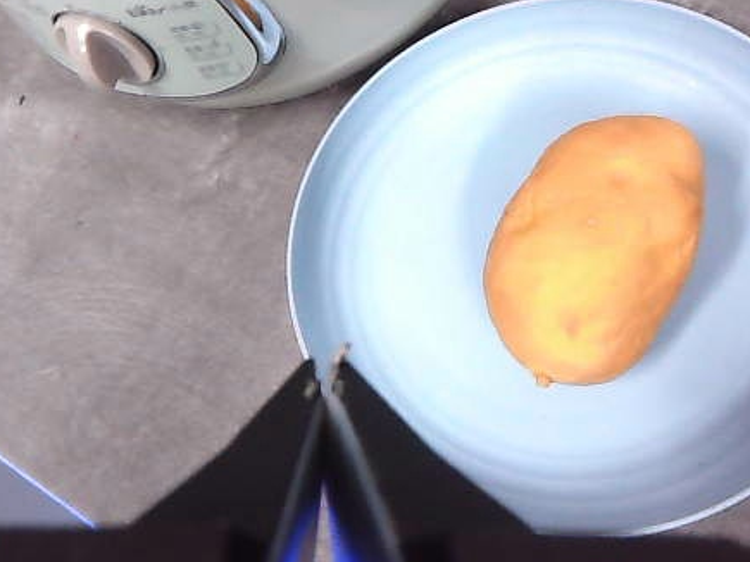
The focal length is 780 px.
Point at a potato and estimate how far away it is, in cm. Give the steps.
Pixel: (593, 247)
Edges: (532, 371), (659, 117)
Size in pixels = √((659 - 532)² + (371 - 117)²) = 284 px
Real size ≈ 9.2 cm
Depth = focal length × real size / size in pixels = 780 × 9.2 / 284 = 25.3 cm
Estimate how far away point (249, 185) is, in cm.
35.4
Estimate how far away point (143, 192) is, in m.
0.371
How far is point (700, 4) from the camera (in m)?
0.314
